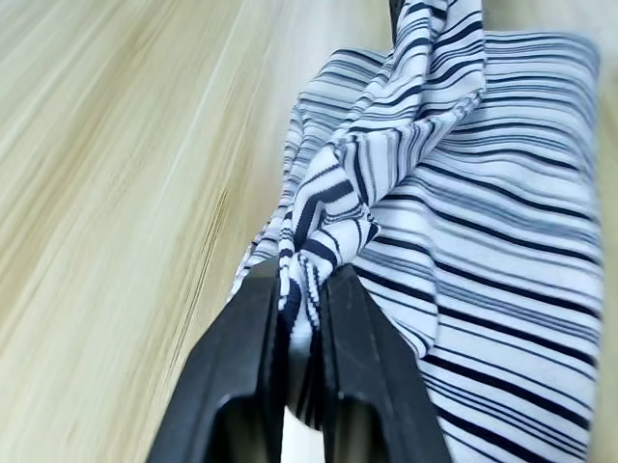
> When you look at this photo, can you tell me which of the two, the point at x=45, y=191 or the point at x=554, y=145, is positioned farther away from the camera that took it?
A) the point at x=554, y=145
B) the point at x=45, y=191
B
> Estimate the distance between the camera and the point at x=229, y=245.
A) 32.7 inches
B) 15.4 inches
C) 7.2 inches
C
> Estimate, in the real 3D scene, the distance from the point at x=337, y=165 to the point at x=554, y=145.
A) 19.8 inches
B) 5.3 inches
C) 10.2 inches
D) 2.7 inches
B
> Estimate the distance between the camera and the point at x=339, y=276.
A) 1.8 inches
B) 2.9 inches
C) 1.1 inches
B
